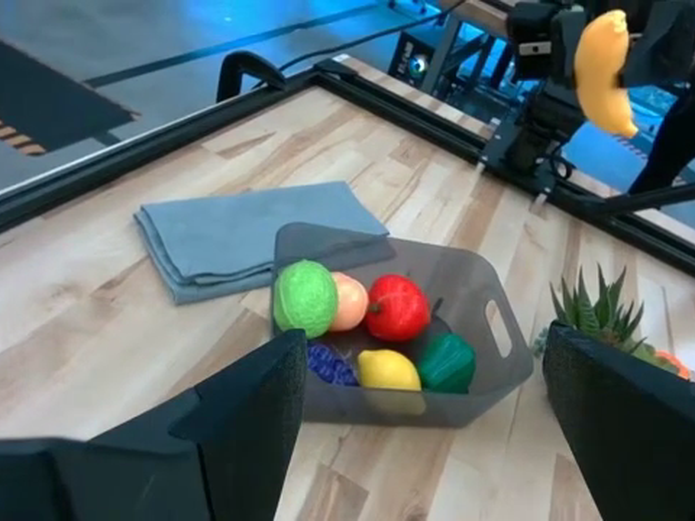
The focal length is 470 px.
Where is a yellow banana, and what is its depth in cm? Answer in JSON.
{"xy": [601, 51], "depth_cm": 31.2}
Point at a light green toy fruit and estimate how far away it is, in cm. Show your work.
Location: (306, 287)
Edge pixels: (274, 299), (336, 299)
Apparent span = 336 - 274 = 62 px
Real span ≈ 4.6 cm
Distance from the camera = focal length × real span / apparent span = 470 × 4.6 / 62 = 34.9 cm
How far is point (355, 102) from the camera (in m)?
0.781
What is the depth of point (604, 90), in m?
0.327
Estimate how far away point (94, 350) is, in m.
0.334
